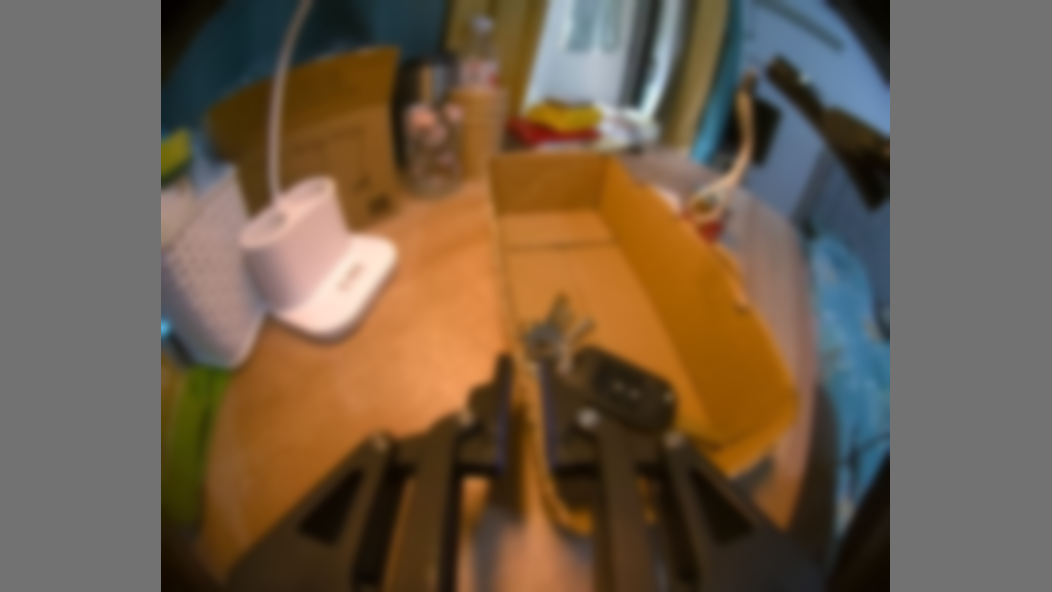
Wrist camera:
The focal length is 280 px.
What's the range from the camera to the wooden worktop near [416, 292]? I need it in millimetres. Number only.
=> 193
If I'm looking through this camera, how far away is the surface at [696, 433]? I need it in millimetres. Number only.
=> 122
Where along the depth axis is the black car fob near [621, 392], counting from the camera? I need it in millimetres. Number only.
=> 129
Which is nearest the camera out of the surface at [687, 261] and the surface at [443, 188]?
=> surface at [687, 261]
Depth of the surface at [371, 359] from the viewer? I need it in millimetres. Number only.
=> 152
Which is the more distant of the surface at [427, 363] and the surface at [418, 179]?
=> surface at [418, 179]
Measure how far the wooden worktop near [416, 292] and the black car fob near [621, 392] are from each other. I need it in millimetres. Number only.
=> 151
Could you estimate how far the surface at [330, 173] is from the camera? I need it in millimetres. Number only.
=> 182
